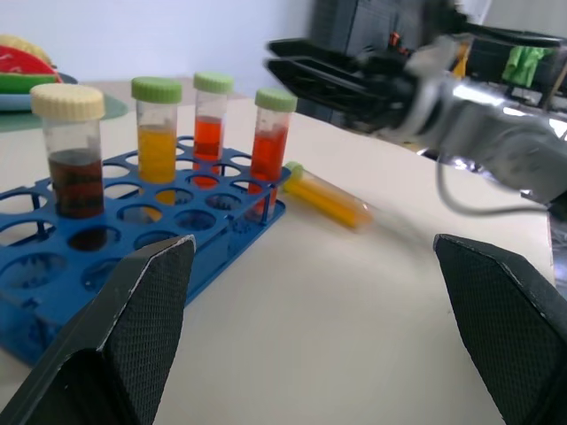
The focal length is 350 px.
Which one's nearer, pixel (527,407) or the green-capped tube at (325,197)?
Pixel (527,407), by the look of it.
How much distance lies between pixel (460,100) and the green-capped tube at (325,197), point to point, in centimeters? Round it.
~15 centimeters
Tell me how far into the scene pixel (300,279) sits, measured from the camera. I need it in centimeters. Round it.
28 centimeters or so.
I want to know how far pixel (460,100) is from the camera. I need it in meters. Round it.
Roughly 0.27 meters from the viewpoint.
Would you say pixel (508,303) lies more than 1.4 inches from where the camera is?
Yep.
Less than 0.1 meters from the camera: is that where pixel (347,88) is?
Nope.
